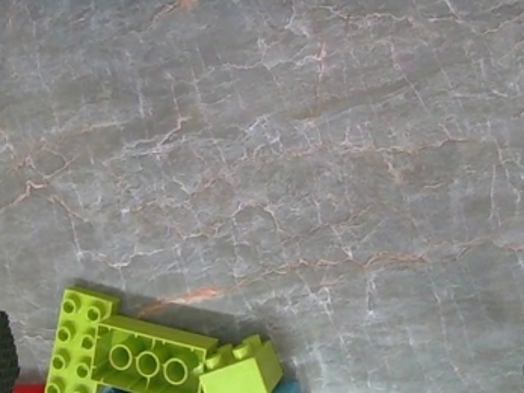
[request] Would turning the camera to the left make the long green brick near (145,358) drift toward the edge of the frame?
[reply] No.
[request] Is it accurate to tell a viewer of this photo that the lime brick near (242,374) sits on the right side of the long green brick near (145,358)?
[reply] Yes.
